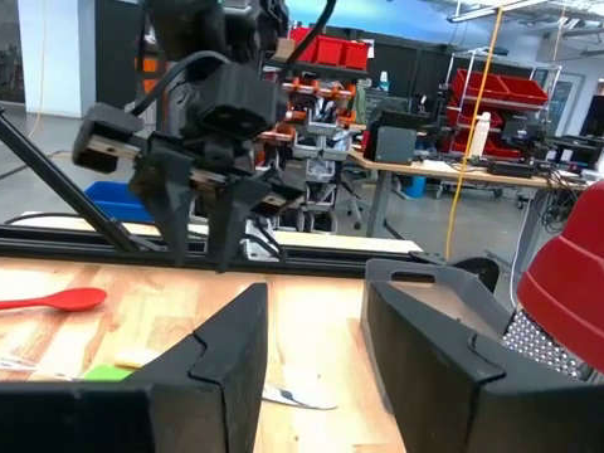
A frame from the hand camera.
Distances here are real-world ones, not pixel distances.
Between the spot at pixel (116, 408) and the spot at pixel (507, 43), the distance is 5.774 m.
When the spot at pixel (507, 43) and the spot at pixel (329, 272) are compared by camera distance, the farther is the spot at pixel (507, 43).
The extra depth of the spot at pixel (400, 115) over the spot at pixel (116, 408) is 2.119 m.
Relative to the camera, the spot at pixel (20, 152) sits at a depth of 0.496 m.
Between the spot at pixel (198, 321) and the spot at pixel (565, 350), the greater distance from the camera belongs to the spot at pixel (198, 321).
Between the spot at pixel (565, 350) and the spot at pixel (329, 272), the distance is 0.460 m.
